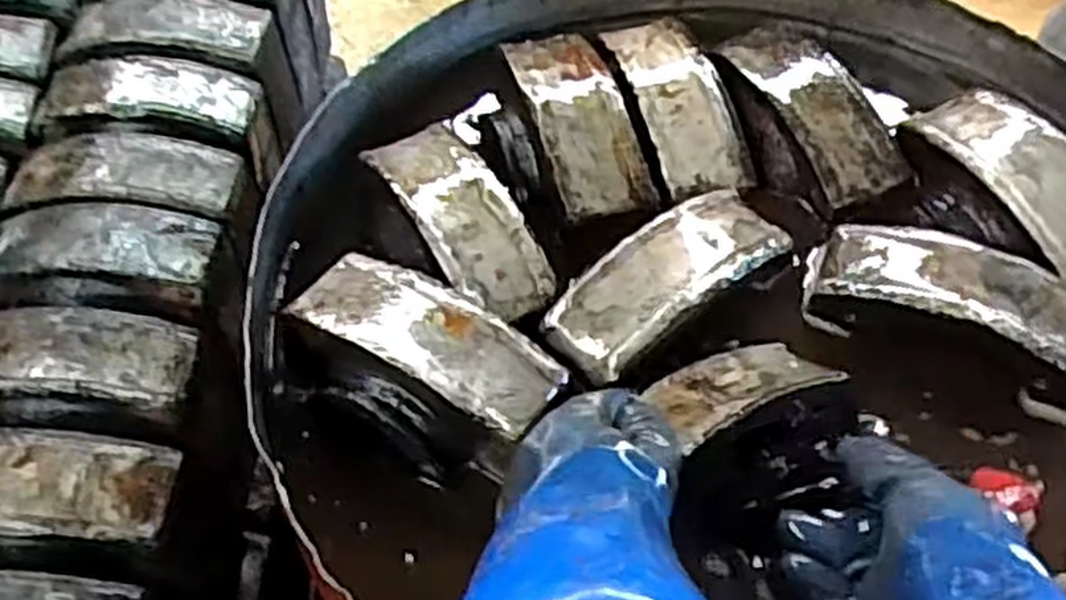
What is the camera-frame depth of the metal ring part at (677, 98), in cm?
65.5
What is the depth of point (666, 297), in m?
0.560
